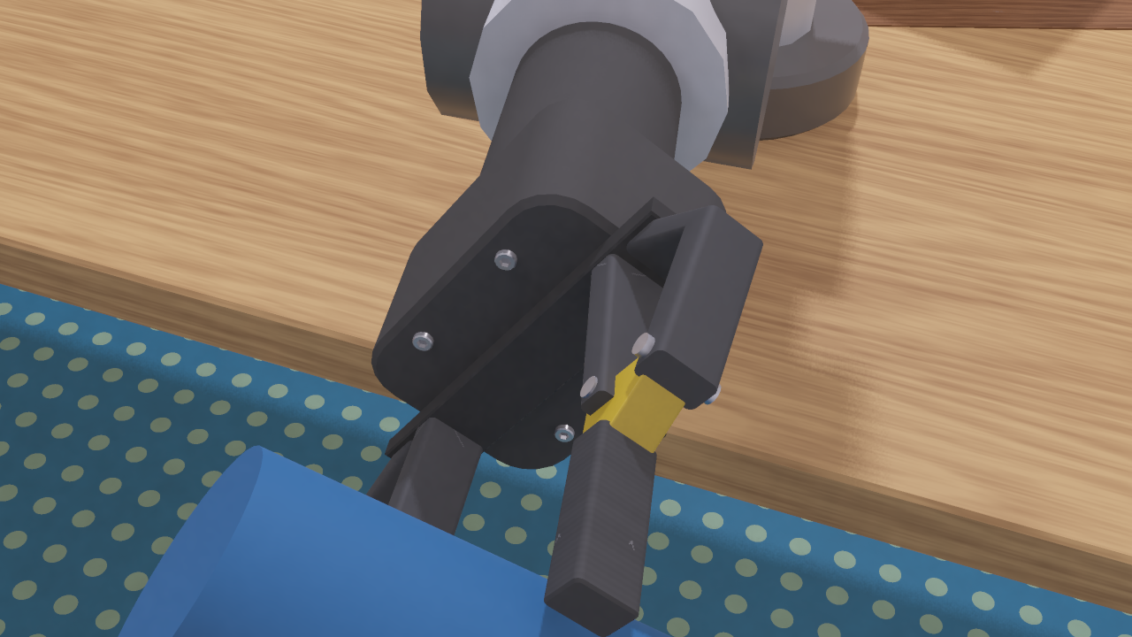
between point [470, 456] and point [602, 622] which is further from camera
Point [470, 456]
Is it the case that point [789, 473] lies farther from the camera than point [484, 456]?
No
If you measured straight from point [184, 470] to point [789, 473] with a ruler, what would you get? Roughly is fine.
133cm
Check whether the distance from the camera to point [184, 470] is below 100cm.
No
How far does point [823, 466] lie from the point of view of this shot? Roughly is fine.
43cm
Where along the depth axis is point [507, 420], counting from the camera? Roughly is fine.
29cm
